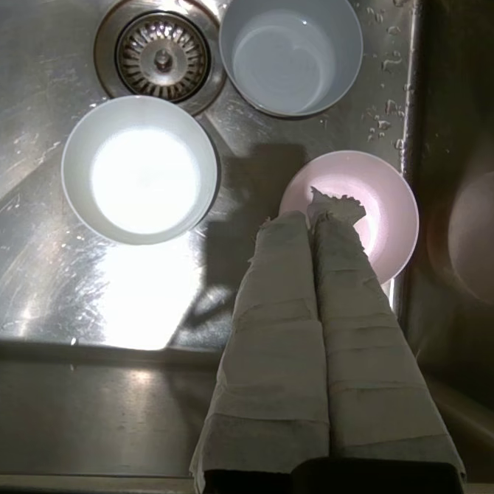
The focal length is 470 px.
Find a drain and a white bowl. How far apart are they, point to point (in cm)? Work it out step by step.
Drain: at (156, 36), depth ≈ 43.2 cm
White bowl: at (139, 159), depth ≈ 41.7 cm
Difference in the image plane ≈ 11.7 cm
Depth difference = 43.2 - 41.7 = 1.5 cm
Total distance = √(difference in the image plane² + depth difference²) = √(11.7² + 1.5²) = 11.8 cm
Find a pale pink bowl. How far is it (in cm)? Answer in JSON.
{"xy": [349, 172], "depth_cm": 43.5}
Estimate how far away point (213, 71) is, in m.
0.440
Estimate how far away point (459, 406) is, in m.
0.349
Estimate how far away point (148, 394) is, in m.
0.354
